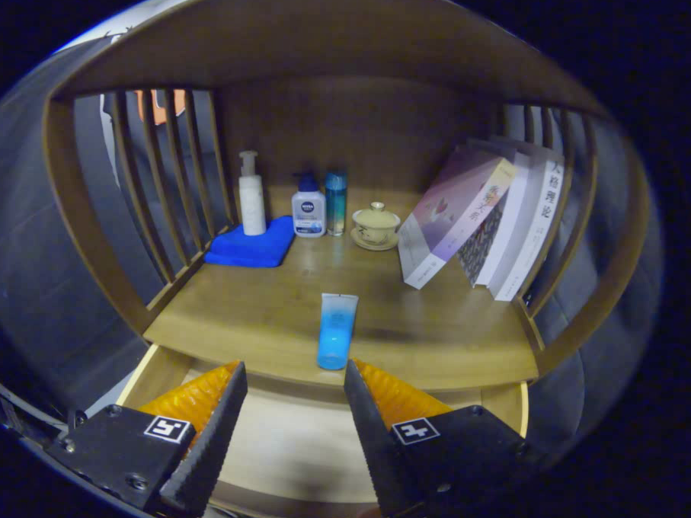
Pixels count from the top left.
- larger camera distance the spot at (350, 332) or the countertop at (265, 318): The countertop at (265, 318)
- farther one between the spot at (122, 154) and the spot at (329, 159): The spot at (329, 159)
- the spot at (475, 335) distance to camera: 26.4 centimeters
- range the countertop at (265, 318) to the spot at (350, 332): 11.0 centimeters
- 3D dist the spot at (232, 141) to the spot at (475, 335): 53.3 centimeters
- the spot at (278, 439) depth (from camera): 22.6 centimeters
